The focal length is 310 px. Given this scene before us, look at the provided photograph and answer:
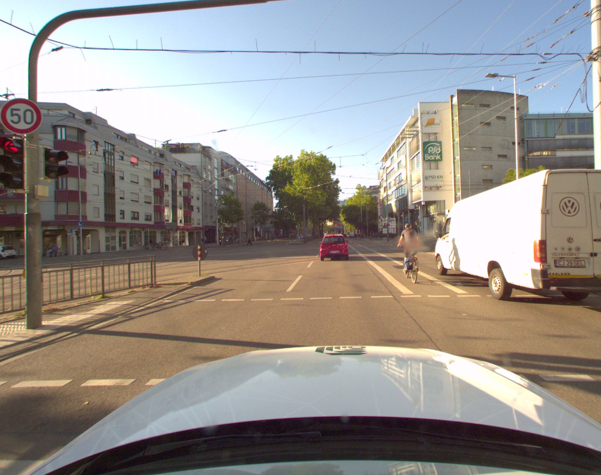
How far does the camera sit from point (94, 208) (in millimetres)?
41804

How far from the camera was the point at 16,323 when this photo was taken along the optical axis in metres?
6.21

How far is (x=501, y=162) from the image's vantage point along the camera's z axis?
4924 centimetres

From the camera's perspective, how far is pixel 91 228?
41217 millimetres

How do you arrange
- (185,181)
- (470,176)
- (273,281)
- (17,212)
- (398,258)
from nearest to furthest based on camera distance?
1. (273,281)
2. (398,258)
3. (17,212)
4. (470,176)
5. (185,181)

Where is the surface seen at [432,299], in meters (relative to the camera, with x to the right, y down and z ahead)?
(2.85, 1.32, 6.34)

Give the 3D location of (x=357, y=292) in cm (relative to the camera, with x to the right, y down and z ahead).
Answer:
(143, 133, 751)

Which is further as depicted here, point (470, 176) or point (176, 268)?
point (470, 176)

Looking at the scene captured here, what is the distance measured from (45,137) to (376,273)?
29.4 feet

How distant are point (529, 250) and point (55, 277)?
17.6 meters

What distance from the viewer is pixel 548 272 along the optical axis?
15.5 feet

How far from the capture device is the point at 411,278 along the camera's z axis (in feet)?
29.9

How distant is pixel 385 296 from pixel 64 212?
136 feet

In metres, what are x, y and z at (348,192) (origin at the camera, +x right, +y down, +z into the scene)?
(4.73, -4.28, 29.26)

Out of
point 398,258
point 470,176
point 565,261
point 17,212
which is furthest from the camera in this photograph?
point 470,176

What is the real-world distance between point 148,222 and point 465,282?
175 feet

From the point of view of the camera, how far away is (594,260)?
182 inches

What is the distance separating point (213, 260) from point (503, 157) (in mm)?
51981

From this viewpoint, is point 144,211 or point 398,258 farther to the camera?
point 144,211

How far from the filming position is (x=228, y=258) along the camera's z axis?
22126 millimetres

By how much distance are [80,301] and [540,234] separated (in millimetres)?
10096

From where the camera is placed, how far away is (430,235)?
5098 centimetres

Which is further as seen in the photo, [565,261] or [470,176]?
[470,176]
